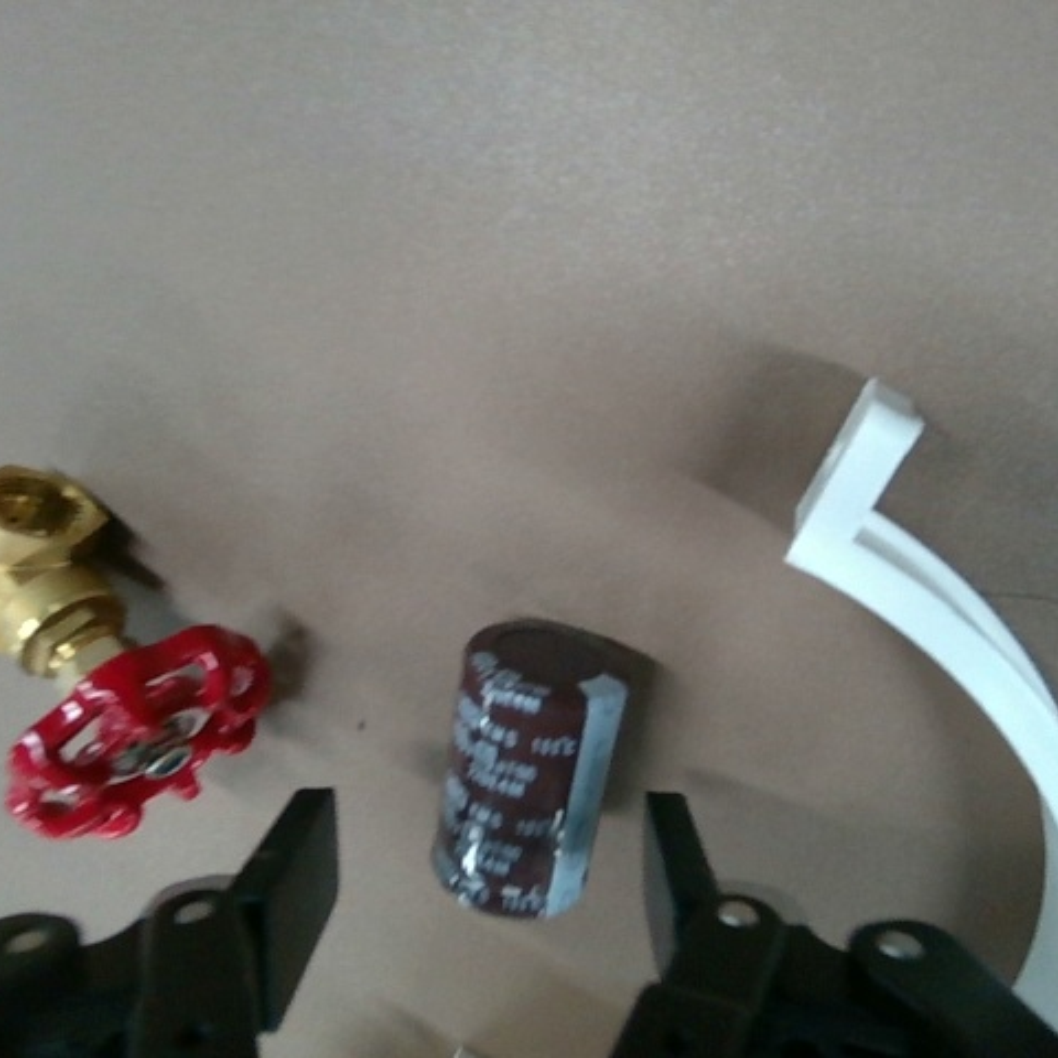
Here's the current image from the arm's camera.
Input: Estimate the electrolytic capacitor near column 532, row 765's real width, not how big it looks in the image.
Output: 0.028 m
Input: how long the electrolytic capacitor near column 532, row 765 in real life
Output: 0.051 m
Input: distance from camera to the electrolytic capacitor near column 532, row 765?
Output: 0.138 m
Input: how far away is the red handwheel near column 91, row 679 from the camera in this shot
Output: 0.147 m
